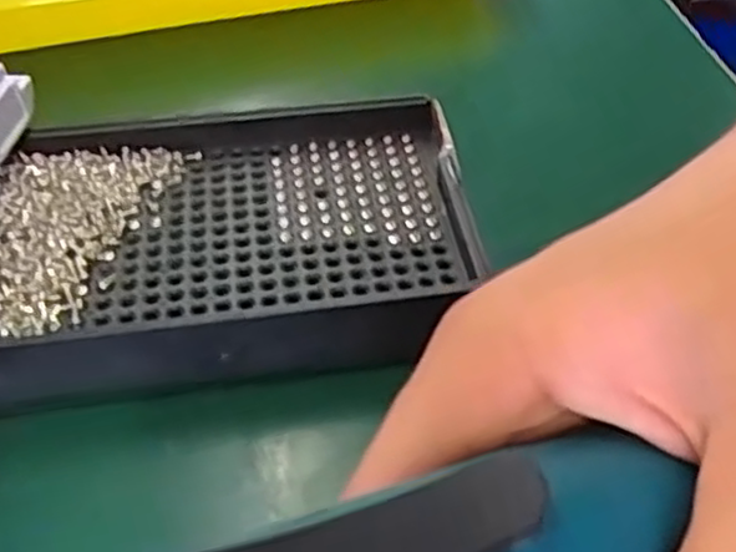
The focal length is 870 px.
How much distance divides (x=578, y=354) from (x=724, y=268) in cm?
2.8

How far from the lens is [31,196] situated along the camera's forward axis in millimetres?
250

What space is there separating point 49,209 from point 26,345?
0.056 m

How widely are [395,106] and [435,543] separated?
18.3 cm

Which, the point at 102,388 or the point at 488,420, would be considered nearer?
the point at 488,420

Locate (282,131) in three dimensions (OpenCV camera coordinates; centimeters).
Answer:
(-2.7, -4.5, 27.5)

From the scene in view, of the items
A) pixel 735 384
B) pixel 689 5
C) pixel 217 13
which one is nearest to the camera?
pixel 735 384

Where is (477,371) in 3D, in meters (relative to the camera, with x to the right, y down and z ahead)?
(0.019, 0.016, 0.147)

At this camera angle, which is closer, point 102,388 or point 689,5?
point 102,388

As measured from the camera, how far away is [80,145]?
26.6 centimetres

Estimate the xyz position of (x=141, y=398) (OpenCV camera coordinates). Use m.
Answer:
(-0.056, 0.030, 0.221)

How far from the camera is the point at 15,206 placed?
0.815 ft

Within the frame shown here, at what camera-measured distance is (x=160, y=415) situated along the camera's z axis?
220 millimetres

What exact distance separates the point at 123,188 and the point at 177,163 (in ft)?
0.058

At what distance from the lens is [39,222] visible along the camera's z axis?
243mm

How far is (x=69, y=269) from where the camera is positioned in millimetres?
232

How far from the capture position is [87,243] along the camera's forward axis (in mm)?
240

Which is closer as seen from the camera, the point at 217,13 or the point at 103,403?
the point at 103,403

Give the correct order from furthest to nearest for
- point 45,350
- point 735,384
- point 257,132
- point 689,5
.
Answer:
point 689,5 > point 257,132 > point 45,350 > point 735,384

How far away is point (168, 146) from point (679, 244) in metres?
0.172

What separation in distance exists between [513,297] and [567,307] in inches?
0.40

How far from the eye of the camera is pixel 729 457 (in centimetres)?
12.7

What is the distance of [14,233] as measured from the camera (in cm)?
24.0
